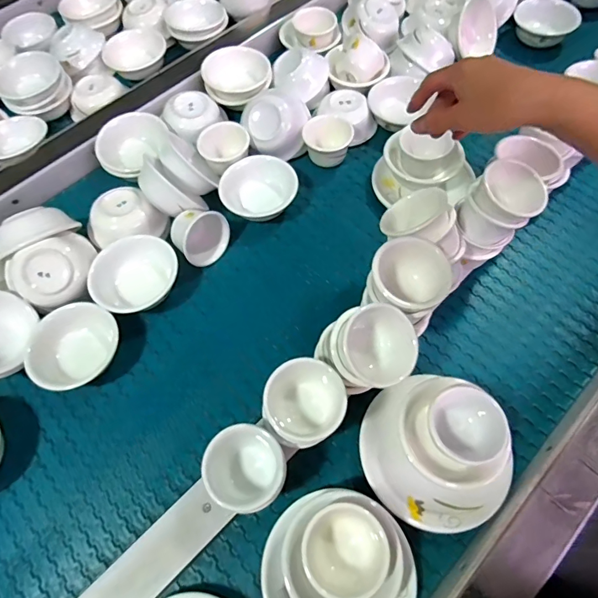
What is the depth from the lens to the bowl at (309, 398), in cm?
41.6
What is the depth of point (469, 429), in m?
0.446
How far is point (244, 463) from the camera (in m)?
0.397
